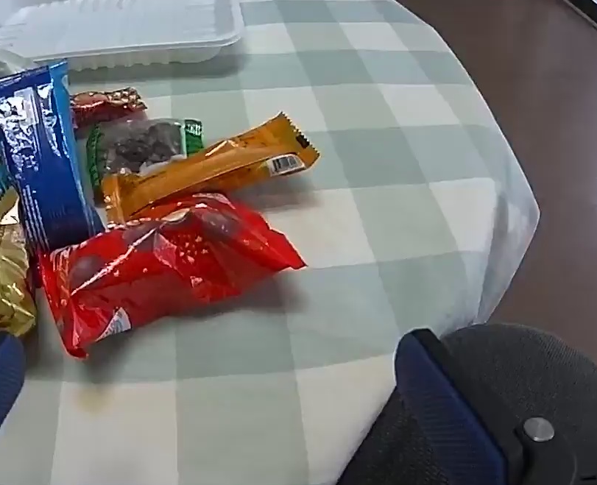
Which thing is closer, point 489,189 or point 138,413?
point 138,413

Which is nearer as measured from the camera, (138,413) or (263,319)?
(138,413)

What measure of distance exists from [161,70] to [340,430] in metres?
0.29

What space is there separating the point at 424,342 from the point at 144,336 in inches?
5.62

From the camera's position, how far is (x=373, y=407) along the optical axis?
0.19 m

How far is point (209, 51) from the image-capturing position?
1.098 ft

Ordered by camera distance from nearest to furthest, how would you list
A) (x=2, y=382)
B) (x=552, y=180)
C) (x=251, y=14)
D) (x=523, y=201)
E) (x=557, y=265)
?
(x=2, y=382) < (x=523, y=201) < (x=251, y=14) < (x=557, y=265) < (x=552, y=180)

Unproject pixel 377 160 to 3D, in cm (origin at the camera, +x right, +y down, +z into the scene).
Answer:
(5.3, -5.3, 28.9)

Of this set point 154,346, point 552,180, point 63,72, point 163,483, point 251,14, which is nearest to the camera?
point 163,483

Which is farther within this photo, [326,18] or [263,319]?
[326,18]

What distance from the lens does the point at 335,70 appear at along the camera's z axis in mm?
350

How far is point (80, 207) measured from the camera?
0.690 feet

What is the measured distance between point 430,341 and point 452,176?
209mm

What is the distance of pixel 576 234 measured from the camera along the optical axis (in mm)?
998

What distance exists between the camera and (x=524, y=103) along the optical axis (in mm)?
1271

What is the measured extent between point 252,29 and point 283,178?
7.61 inches

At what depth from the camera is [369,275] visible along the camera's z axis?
0.23 meters

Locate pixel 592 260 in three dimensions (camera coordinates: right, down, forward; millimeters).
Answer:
(747, 60, 958)

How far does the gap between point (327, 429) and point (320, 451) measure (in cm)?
1.0

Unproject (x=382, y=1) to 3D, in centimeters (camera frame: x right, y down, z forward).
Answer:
(10.4, -26.1, 44.5)

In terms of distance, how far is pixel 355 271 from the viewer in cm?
23.6

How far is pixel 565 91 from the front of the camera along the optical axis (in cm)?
135.9

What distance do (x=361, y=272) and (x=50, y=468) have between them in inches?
6.98
